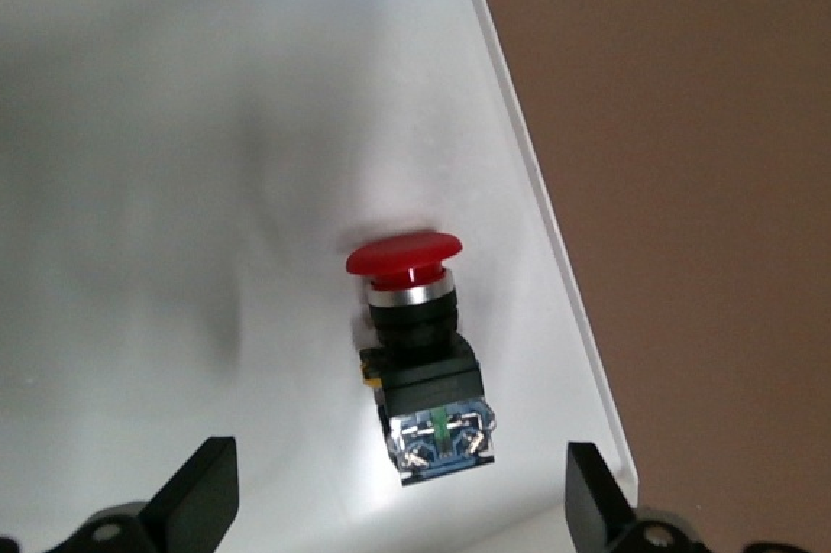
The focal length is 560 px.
With depth held fixed, what translation aligns the gripper with the red cap seen at (403,262)? In cm, please. Answer in a sentence. Translate 0.2 cm left and 5.4 cm up.
